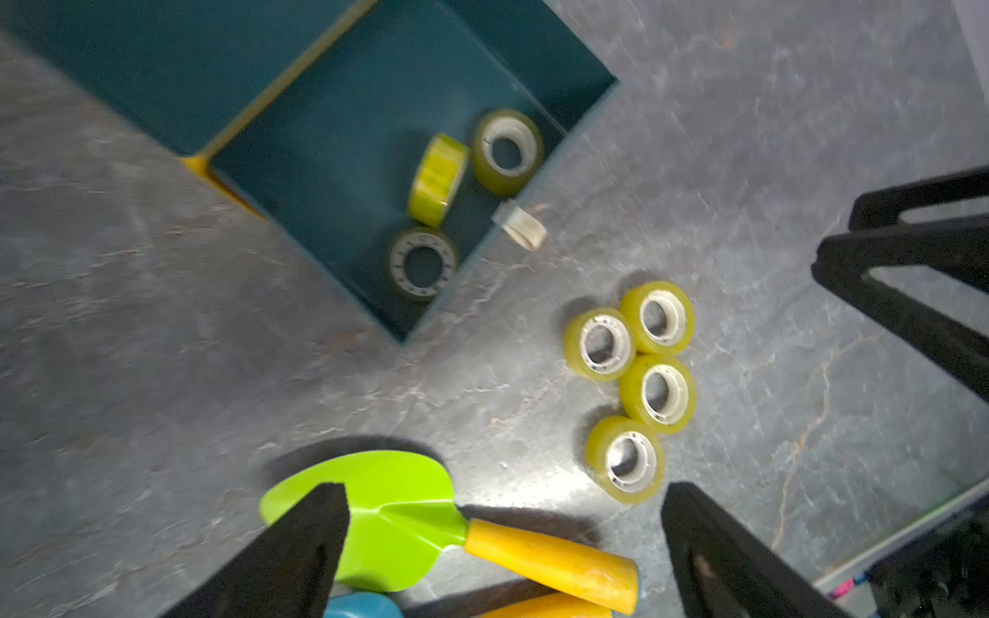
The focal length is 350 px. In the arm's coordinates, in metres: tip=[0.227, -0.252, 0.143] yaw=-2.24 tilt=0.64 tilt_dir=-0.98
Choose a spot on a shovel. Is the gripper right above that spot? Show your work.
Shovel: at (407, 520)
Going straight down, the gripper lands at: (454, 418)
Gap right in the picture ≈ -0.028 m
Gap up in the picture ≈ -0.054 m
Picture right, in the arm's axes = (cos(yaw), sin(yaw)) = (cos(-2.24), sin(-2.24)) = (-0.620, -0.784)
Picture up, in the arm's axes = (-sin(yaw), cos(yaw)) = (0.784, -0.620)
Move = gap right · picture right + gap up · picture up = -0.028 · (-0.620, -0.784) + (-0.054) · (0.784, -0.620) = (-0.025, 0.055) m
New position = tip + move = (0.227, -0.252) + (-0.025, 0.055) = (0.202, -0.197) m
Distance to move = √((-0.025)² + 0.055²) = 0.060 m
Lined up (within 0.02 m)? 0.060 ≥ 0.02, so no
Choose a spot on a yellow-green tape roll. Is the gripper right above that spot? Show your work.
Yellow-green tape roll: at (444, 159)
Going straight down, the gripper lands at: (454, 418)
Gap right in the picture ≈ -0.011 m
Gap up in the picture ≈ 0.134 m
Picture right, in the arm's axes = (cos(yaw), sin(yaw)) = (cos(-2.24), sin(-2.24)) = (-0.620, -0.784)
Picture up, in the arm's axes = (-sin(yaw), cos(yaw)) = (0.784, -0.620)
Move = gap right · picture right + gap up · picture up = -0.011 · (-0.620, -0.784) + 0.134 · (0.784, -0.620) = (0.112, -0.074) m
New position = tip + move = (0.227, -0.252) + (0.112, -0.074) = (0.339, -0.326) m
Distance to move = √(0.112² + (-0.074)²) = 0.134 m
Lined up (within 0.02 m)? 0.134 ≥ 0.02, so no
